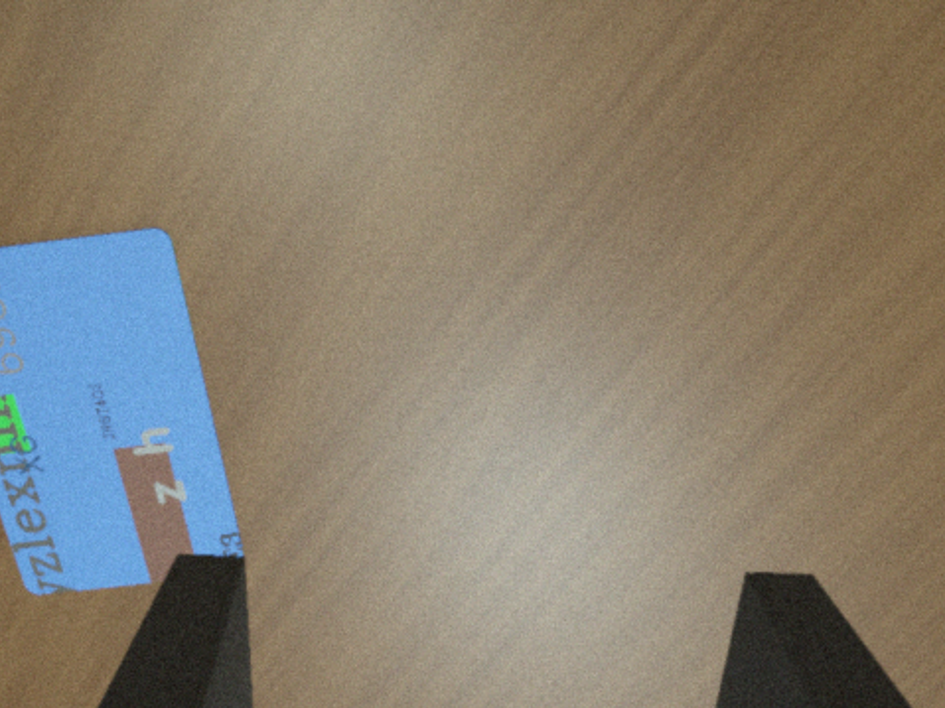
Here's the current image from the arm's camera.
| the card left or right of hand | Left |
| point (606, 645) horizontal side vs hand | Right |
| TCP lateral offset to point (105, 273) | Left: 7.3 cm |
